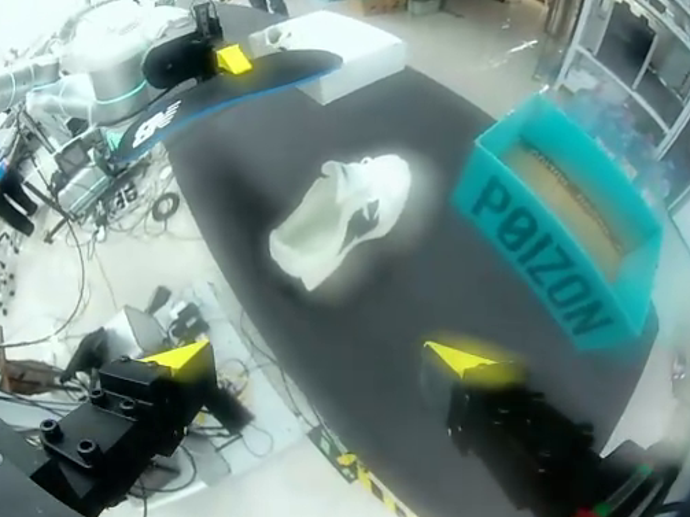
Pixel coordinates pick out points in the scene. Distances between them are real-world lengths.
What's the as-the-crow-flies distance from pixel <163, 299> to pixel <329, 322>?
117.6 cm
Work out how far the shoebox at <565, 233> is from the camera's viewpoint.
31.2 cm
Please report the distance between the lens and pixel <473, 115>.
60.6 cm
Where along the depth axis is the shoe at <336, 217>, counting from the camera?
39.7 cm
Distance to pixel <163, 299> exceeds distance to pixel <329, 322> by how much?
78.7 cm
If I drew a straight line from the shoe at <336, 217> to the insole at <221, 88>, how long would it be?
22.9 cm
